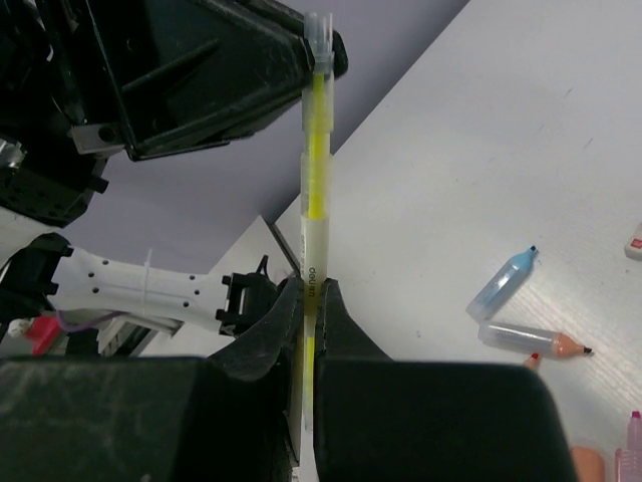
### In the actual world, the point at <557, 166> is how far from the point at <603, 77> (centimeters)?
12.8

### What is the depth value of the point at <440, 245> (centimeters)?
51.5

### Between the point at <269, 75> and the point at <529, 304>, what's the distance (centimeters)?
39.3

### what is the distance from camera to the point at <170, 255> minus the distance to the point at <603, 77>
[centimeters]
30.5

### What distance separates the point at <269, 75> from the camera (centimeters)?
11.8

